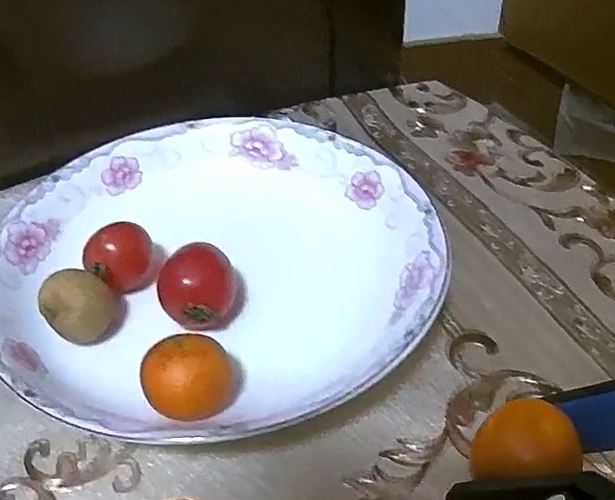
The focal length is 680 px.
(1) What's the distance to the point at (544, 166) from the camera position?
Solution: It's 0.355 meters away.
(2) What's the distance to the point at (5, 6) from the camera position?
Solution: It's 0.283 meters away.
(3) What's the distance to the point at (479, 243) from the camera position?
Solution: It's 0.305 meters away.
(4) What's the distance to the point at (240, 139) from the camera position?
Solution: It's 0.321 meters away.
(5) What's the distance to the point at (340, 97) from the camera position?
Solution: It's 0.404 meters away.
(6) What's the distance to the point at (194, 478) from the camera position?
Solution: It's 0.213 meters away.
